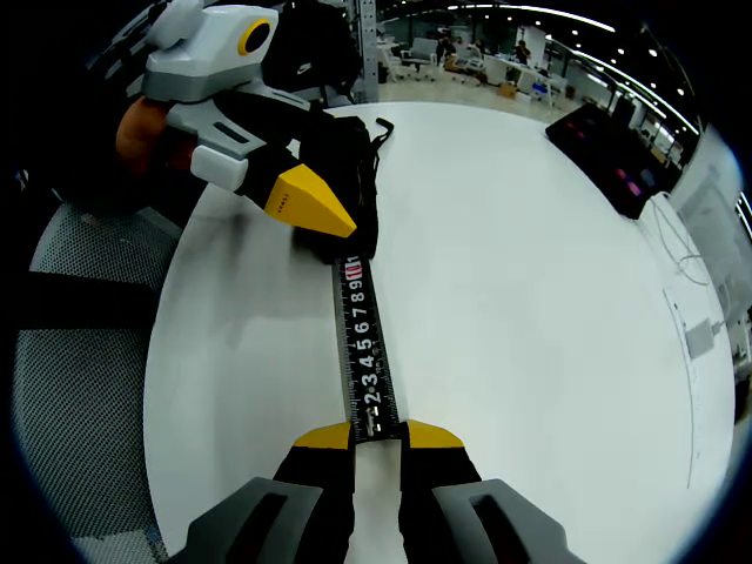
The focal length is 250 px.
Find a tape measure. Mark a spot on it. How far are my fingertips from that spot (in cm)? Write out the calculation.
Where the fingertips would meet: at (385, 414), depth ≈ 12.5 cm
Tape measure: at (367, 378), depth ≈ 11.5 cm
Ahead = object depth - fingertip depth = 11.5 - 12.5 = -1.0 cm
Right of the fingertips ≈ -0.9 cm
Down from the fingertips ≈ -2.4 cm
Distance = √(ahead² + right² + down²) = √((-1.0)² + (-0.9)² + (-2.4)²) = 2.8 cm
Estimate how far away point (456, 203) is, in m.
0.208
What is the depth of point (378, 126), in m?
0.301
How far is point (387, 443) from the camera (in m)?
0.123
